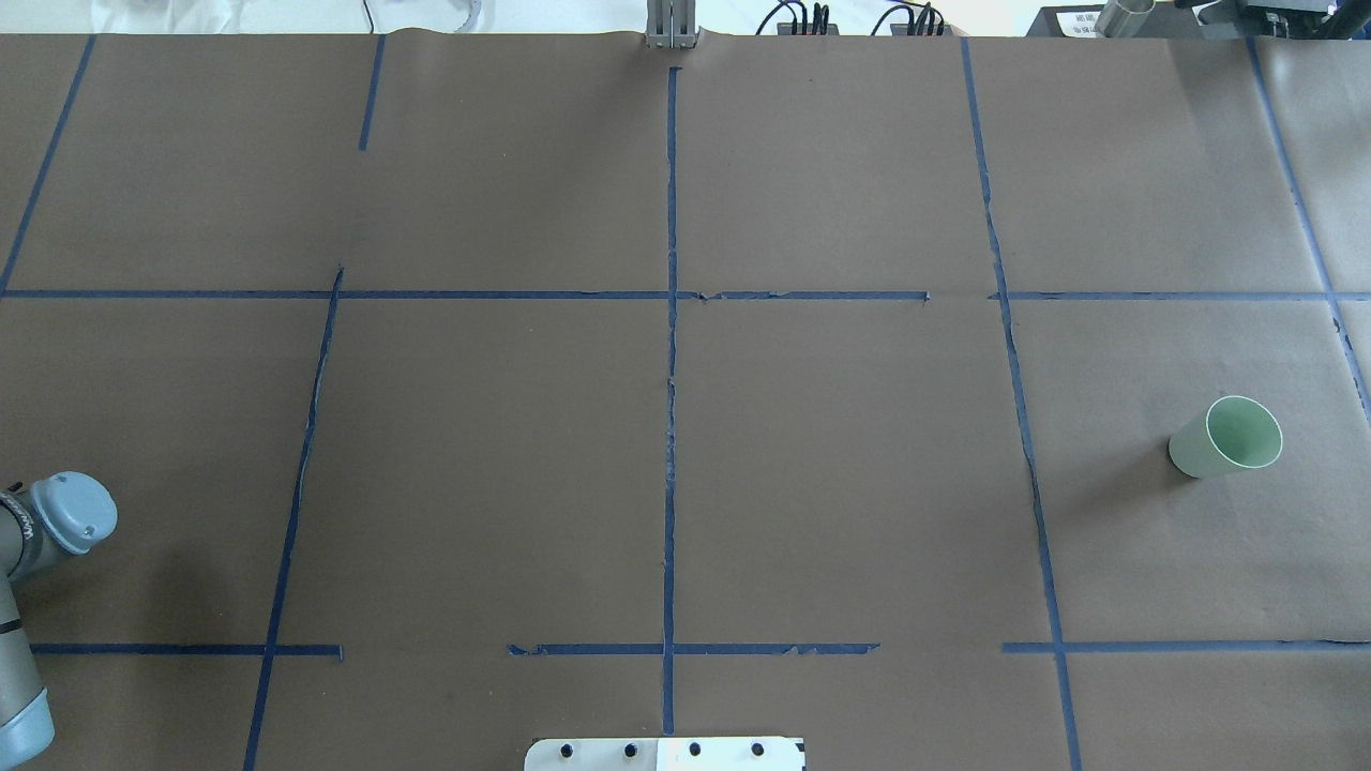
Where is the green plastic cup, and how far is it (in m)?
(1191, 452), 0.790 m
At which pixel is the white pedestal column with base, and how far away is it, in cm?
(608, 753), 71.0 cm
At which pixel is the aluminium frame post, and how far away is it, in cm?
(669, 24), 99.0 cm
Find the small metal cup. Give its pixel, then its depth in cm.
(1114, 20), 107.9 cm
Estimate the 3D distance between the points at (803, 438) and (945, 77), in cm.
55.7
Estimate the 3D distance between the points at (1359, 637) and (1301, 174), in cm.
58.1
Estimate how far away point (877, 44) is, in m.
1.04
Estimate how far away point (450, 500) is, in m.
0.81
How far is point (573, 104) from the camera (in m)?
0.99
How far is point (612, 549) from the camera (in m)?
0.79
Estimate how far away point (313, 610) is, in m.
0.77
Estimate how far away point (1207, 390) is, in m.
0.85
